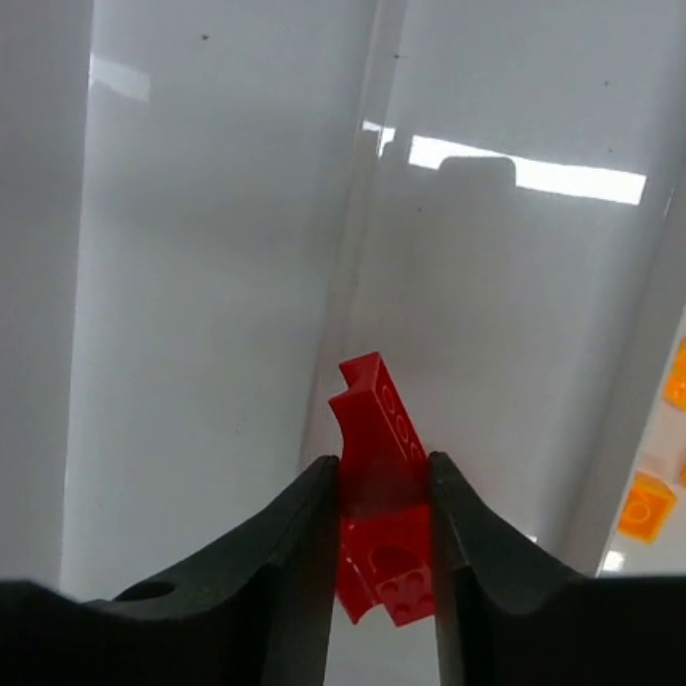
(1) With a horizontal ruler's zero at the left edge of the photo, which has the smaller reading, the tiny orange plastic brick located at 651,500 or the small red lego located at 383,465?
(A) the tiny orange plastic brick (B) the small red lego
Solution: (B)
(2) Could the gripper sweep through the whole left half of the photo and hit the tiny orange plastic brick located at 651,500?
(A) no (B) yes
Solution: (A)
